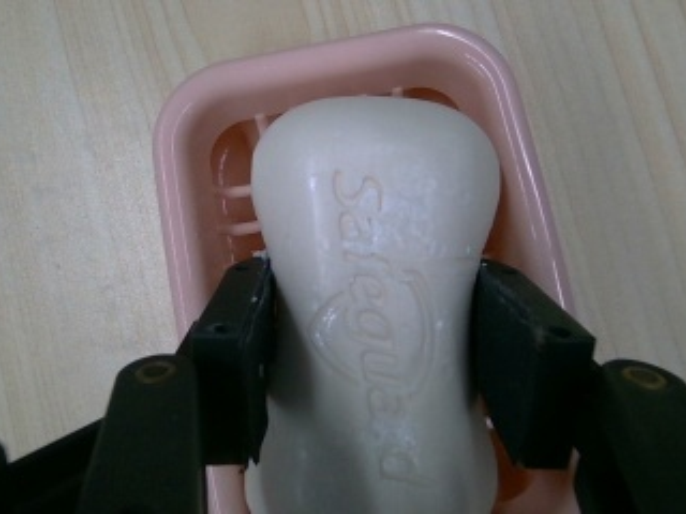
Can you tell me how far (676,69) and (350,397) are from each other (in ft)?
0.46

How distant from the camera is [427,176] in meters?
0.08

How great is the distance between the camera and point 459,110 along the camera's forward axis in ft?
0.37

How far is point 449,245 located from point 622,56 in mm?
106

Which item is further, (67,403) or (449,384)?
(67,403)

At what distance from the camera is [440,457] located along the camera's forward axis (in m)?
0.08

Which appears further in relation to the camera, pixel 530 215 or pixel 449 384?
pixel 530 215

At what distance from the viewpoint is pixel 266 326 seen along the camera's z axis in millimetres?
83

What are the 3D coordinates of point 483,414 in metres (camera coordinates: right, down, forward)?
(0.026, 0.029, 0.087)

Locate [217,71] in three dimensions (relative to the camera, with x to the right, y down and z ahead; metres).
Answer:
(-0.029, -0.042, 0.104)

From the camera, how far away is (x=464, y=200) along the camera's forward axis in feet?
0.27

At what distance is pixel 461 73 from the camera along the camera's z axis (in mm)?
108

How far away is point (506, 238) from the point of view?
105 millimetres

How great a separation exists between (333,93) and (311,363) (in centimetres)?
6.3

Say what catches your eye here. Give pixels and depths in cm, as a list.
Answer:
- pink soap dish (174, 138): 10.3 cm

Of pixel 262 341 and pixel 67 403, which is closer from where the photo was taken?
pixel 262 341

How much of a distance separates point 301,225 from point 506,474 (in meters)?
0.06

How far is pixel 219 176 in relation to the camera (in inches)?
4.44
